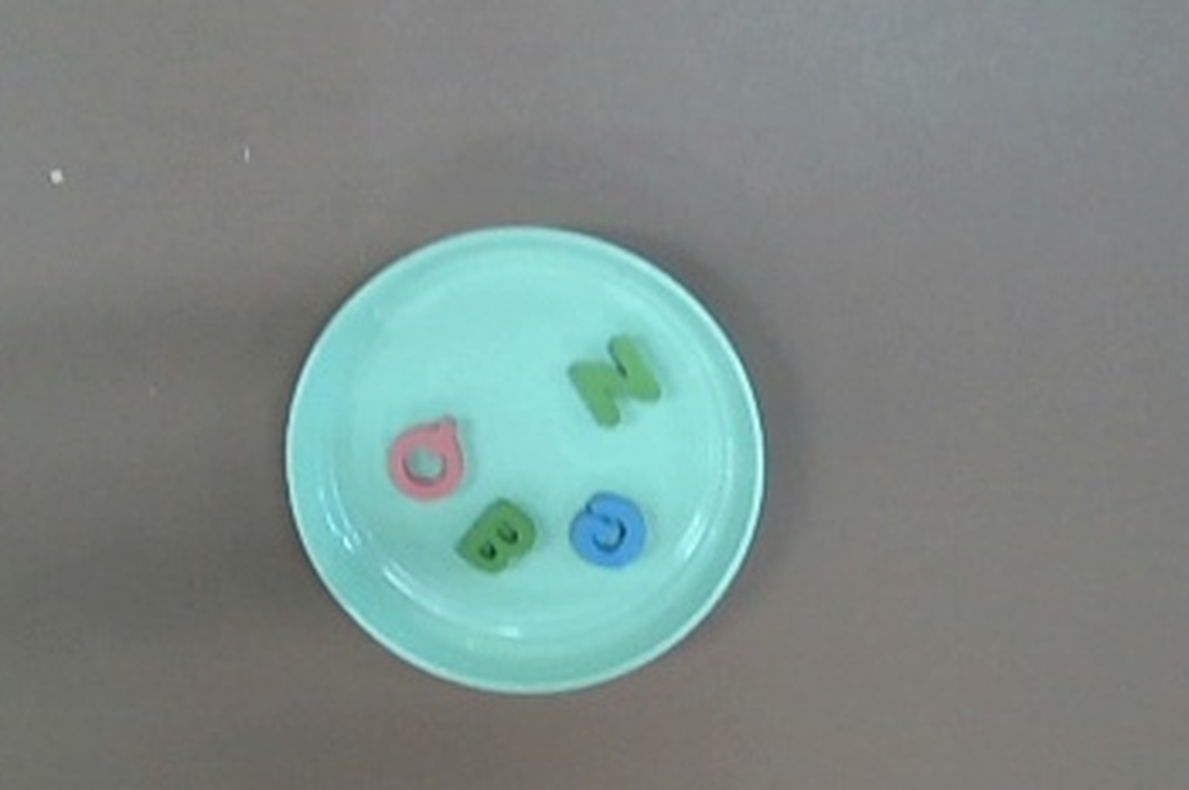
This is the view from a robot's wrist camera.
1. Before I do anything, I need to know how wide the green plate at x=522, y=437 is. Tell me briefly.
0.196 meters or so.
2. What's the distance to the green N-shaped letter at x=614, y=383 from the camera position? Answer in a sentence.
I'd estimate 0.556 meters.
